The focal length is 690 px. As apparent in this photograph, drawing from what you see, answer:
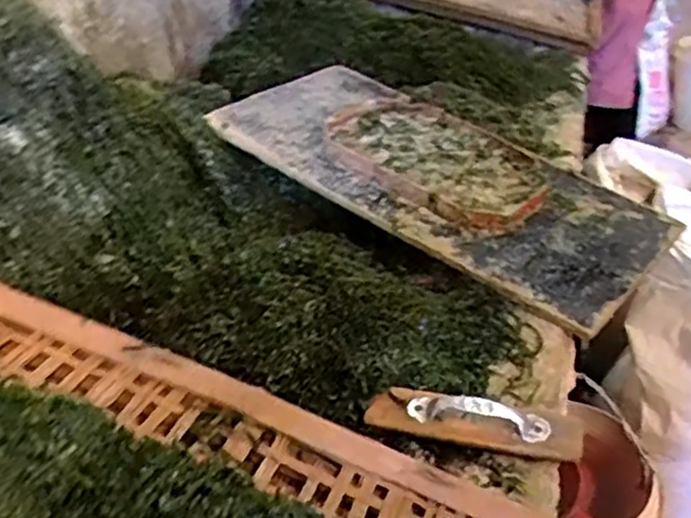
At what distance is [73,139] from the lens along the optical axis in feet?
3.067

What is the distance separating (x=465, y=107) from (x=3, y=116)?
2.570ft

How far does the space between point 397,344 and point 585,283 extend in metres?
0.321

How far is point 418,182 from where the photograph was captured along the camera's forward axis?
1.079m

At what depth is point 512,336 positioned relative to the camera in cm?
85.9

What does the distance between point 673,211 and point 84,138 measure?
1.084 meters

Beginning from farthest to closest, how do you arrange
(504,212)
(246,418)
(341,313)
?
1. (504,212)
2. (341,313)
3. (246,418)

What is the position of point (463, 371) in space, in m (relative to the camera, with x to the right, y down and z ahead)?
(0.139, 0.132, 0.803)

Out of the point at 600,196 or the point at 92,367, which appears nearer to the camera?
the point at 92,367

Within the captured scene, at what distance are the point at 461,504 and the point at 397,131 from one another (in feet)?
2.474

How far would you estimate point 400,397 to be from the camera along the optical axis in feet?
2.433

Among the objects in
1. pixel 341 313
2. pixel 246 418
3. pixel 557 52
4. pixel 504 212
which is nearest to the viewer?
pixel 246 418

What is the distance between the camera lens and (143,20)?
1641 mm

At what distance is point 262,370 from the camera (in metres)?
0.734

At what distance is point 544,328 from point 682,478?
0.595 metres

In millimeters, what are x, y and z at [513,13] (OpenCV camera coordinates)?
(508, -741, 2065)

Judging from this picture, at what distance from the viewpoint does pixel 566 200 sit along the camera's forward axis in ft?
3.611

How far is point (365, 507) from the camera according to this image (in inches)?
21.97

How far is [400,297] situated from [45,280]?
0.413 m

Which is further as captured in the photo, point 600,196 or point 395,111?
point 395,111

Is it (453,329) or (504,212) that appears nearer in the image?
(453,329)

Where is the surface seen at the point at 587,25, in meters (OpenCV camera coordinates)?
(0.735, -0.708, 2.061)

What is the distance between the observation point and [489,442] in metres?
0.698
